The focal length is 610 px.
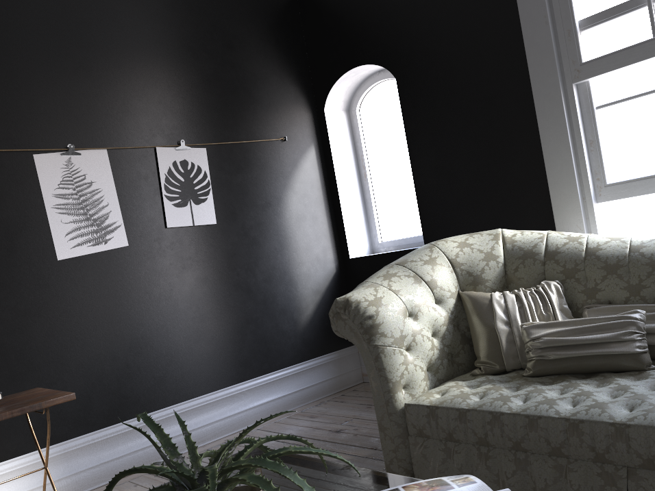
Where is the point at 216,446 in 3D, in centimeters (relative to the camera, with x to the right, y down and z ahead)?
(-75, 136, 409)

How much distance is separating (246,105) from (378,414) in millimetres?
2879

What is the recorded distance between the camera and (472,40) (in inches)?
164

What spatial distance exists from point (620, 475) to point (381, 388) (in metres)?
1.09

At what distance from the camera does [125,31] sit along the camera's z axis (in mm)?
4217

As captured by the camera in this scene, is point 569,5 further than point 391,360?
Yes

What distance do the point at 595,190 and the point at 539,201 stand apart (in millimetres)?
393

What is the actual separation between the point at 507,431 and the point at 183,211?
2.78 m

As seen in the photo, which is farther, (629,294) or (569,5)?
(569,5)

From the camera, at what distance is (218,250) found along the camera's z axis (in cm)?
450

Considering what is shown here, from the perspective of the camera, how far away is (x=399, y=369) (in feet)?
9.40

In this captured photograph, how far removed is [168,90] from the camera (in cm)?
438

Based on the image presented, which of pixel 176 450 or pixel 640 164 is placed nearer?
pixel 176 450

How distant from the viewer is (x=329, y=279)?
5.21 meters

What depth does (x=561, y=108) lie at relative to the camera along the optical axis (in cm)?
363

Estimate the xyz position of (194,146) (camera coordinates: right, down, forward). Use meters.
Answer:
(-0.98, -0.73, 4.47)

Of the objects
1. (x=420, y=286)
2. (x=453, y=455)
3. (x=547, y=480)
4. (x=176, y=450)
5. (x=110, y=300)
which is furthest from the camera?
(x=110, y=300)

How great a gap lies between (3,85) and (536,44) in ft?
10.5

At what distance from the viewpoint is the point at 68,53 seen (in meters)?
3.93

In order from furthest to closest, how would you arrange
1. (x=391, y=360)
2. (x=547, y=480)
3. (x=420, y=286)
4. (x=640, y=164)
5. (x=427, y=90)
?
(x=427, y=90), (x=640, y=164), (x=420, y=286), (x=391, y=360), (x=547, y=480)

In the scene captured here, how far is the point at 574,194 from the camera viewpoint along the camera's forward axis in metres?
3.63

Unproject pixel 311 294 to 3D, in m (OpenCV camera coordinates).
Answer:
(-0.13, 0.40, 5.05)

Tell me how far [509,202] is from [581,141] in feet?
2.17
